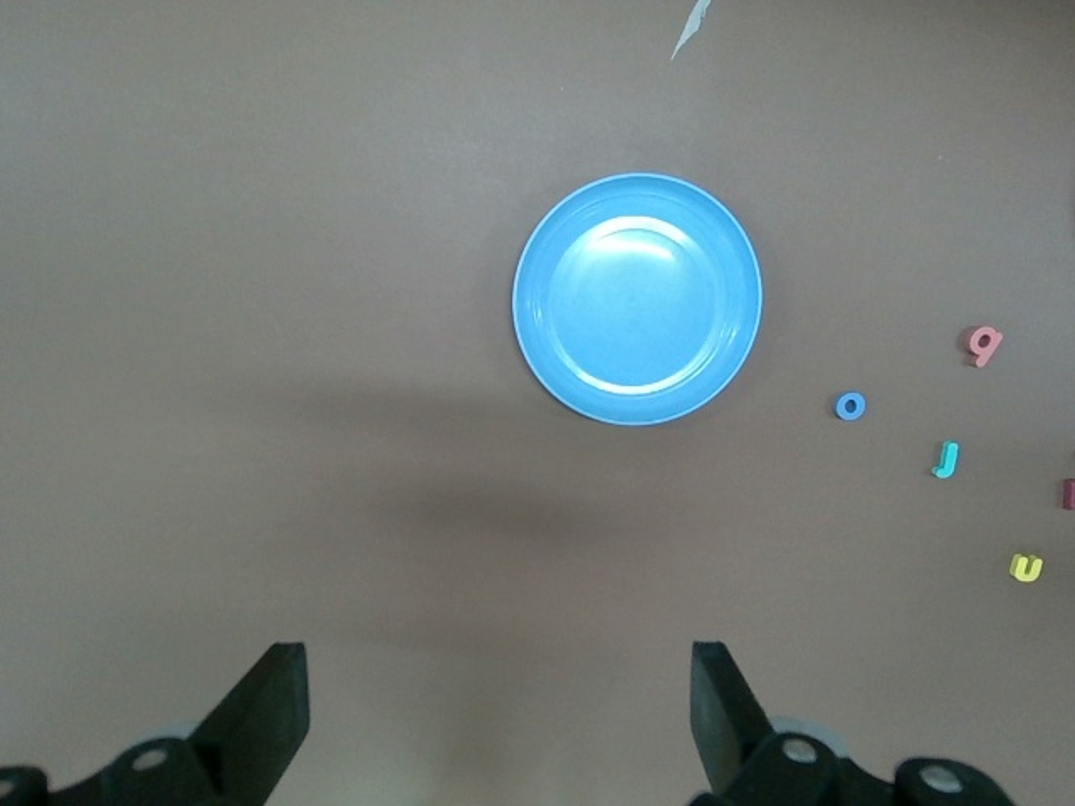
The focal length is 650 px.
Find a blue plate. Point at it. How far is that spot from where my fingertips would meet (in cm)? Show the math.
Where the fingertips would meet: pixel (501, 656), depth ~ 16.4 cm
Blue plate: pixel (635, 301), depth ~ 52.9 cm
Forward = object depth - fingertip depth = 52.9 - 16.4 = 36.5 cm
Right of the fingertips ~ 8.6 cm
Down from the fingertips ~ -15.1 cm
Straight-line distance = sqrt(forward**2 + right**2 + down**2) = sqrt(36.5**2 + 8.6**2 + (-15.1)**2) = 40.4 cm
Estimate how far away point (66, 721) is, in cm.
59.3
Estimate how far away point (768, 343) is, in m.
0.549
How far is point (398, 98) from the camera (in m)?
0.497
